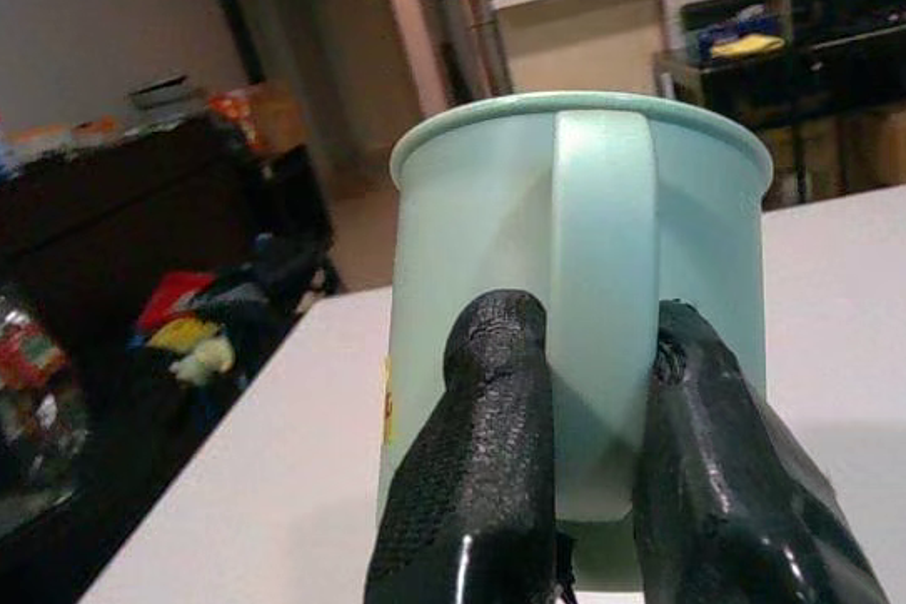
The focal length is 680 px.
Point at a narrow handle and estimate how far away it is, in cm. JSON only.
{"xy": [604, 237], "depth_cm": 8.3}
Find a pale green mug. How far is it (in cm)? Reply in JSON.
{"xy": [601, 204], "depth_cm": 8.4}
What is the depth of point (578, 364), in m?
0.080
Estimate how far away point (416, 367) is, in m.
0.118
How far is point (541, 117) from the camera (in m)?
0.103
